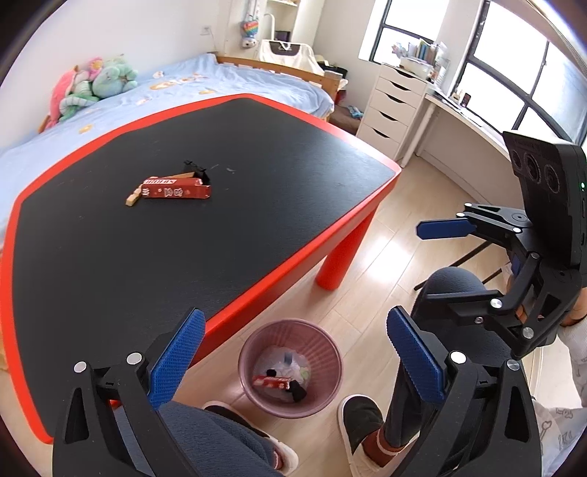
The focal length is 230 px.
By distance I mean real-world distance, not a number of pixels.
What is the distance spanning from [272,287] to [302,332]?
31.6cm

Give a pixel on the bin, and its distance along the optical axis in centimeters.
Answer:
(332, 352), 43.6 centimeters

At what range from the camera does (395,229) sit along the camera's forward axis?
3.278 feet

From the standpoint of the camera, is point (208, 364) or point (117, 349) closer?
point (117, 349)

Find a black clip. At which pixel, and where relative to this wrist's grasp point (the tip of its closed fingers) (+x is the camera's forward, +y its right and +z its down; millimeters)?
(198, 171), offset (120, -121, -130)

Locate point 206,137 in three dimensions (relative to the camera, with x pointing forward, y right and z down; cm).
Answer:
(34.3, -16.0, -19.8)

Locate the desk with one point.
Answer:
(257,257)

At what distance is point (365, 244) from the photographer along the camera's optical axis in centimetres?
90.3

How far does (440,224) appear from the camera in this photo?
176mm

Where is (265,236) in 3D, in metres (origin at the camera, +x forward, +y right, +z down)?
(0.232, -0.032, -0.012)

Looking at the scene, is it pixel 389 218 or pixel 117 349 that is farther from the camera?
pixel 389 218

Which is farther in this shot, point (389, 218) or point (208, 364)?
point (389, 218)

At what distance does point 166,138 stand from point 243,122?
0.520 feet

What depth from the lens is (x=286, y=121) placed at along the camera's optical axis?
434 millimetres

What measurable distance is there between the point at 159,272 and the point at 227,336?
89 millimetres

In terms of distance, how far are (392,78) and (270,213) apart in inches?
57.93

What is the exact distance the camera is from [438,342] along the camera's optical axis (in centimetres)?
7.6

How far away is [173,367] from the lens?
0.239 feet

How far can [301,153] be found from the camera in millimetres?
349

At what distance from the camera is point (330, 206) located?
0.279 m
